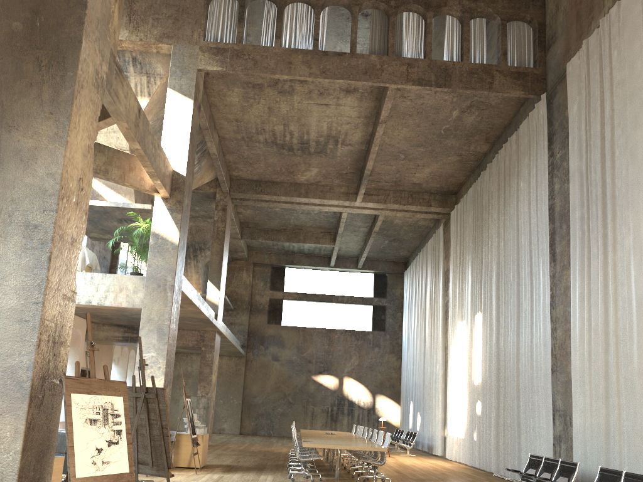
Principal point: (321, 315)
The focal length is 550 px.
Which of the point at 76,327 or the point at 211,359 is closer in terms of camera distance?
the point at 76,327

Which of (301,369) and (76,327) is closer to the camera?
(76,327)

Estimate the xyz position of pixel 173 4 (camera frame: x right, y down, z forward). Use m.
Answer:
(-3.39, -7.14, 12.64)

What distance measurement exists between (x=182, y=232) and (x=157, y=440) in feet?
21.3

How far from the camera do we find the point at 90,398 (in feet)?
15.1

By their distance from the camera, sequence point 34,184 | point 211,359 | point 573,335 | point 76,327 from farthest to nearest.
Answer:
1. point 211,359
2. point 76,327
3. point 573,335
4. point 34,184

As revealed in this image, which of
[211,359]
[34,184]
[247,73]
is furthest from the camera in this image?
[211,359]

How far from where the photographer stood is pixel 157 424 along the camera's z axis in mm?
6434

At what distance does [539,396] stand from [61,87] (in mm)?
10385

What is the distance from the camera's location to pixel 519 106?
14.1m

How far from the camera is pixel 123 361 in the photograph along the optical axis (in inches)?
883

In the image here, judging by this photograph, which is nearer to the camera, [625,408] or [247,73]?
[625,408]

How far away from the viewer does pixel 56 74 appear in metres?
4.87

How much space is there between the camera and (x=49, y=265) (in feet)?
15.0

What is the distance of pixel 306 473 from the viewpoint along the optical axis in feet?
35.7

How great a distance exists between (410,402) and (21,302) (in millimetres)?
21693

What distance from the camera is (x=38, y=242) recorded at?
4605 millimetres

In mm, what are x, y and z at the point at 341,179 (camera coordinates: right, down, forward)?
(687, -4743, 19176)

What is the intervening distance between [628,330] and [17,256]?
838 cm

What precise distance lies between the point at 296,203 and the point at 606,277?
12876 millimetres

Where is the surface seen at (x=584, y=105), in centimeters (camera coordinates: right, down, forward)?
(497, -397, 1044)

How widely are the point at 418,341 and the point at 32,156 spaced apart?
20.6 m

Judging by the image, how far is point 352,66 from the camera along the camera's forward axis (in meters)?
12.6
